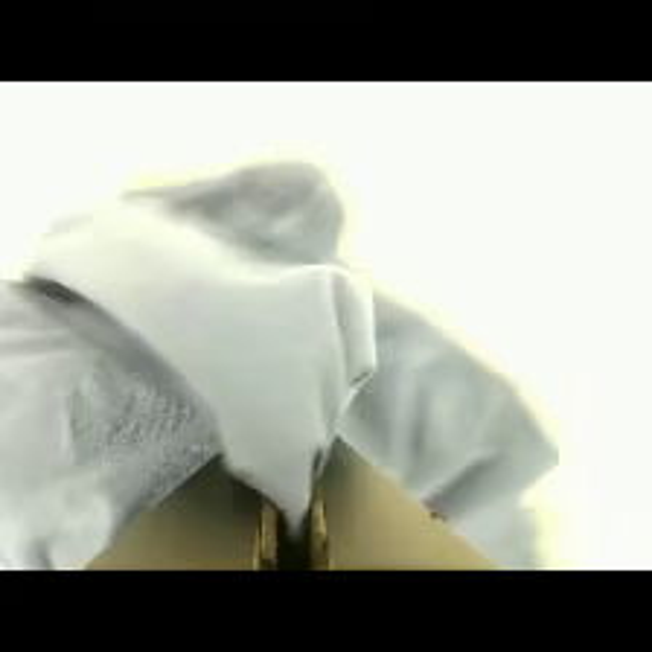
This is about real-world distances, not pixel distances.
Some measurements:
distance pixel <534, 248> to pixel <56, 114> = 9.0 inches
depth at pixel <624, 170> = 12.9 inches
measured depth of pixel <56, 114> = 12.1 inches
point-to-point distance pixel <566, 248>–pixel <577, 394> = 2.8 inches
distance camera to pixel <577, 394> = 13.5 inches
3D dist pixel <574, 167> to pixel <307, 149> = 4.9 inches
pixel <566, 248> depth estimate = 13.3 inches
